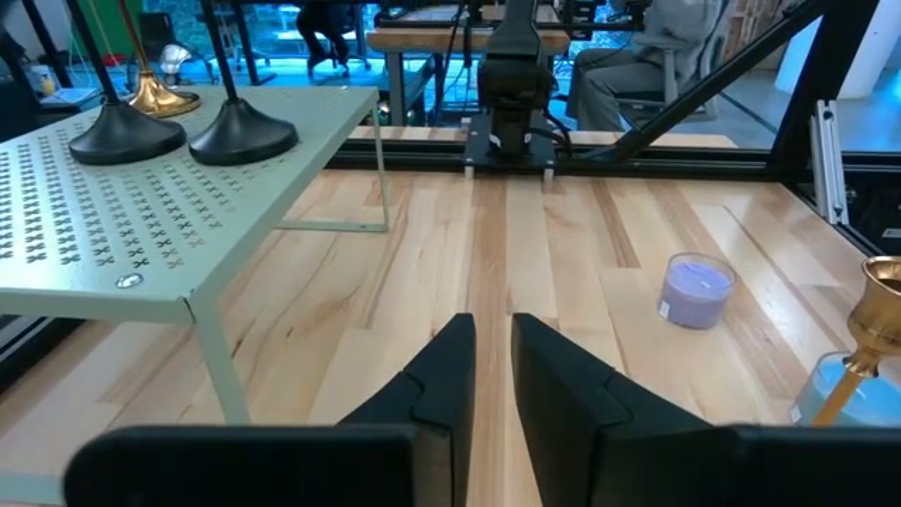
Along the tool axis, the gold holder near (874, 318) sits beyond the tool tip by 5 cm.
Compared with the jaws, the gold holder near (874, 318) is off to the right.
